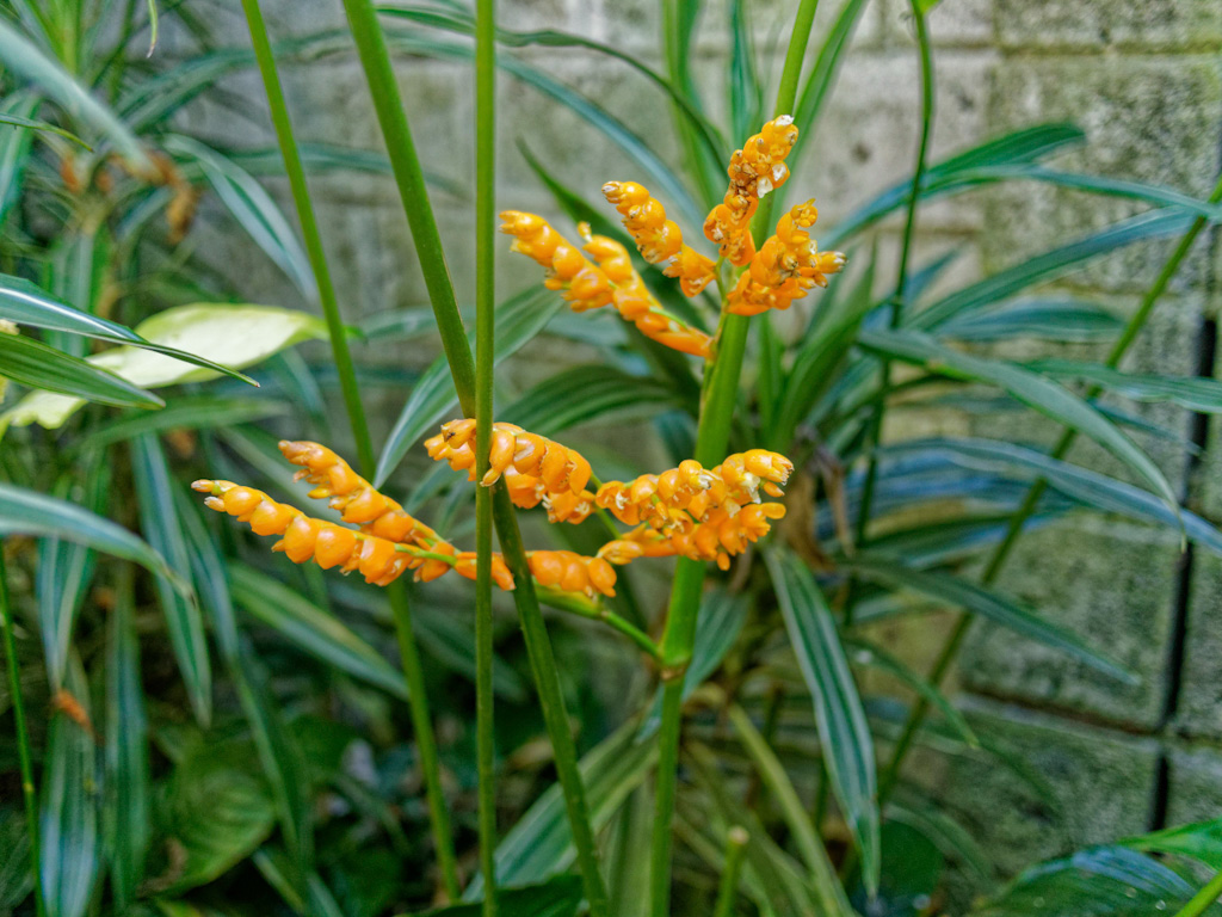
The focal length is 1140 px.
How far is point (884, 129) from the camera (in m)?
0.860
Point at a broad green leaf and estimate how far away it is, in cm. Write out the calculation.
Position in the image: (832, 703)
Edges: (788, 552), (876, 886)
Apparent size = √((876 − 788)² + (886 − 552)²) = 345 px
Actual size ≈ 19.1 cm
Distance from the camera = focal length × actual size / apparent size = 1140 × 19.1 / 345 = 63.1 cm
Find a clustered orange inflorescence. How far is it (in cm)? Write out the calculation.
Position in the image: (697, 508)
Edges: (599, 552), (792, 471)
Apparent size = √((792 − 599)² + (552 − 471)²) = 209 px
Actual size ≈ 7.2 cm
Distance from the camera = focal length × actual size / apparent size = 1140 × 7.2 / 209 = 39.3 cm
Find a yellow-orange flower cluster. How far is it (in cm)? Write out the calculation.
Position in the image: (599, 278)
Edges: (501, 215), (707, 352)
Apparent size = √((707 − 501)² + (352 − 215)²) = 247 px
Actual size ≈ 9.3 cm
Distance from the camera = focal length × actual size / apparent size = 1140 × 9.3 / 247 = 42.9 cm
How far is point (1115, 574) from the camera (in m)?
0.830
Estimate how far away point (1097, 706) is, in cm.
86.2
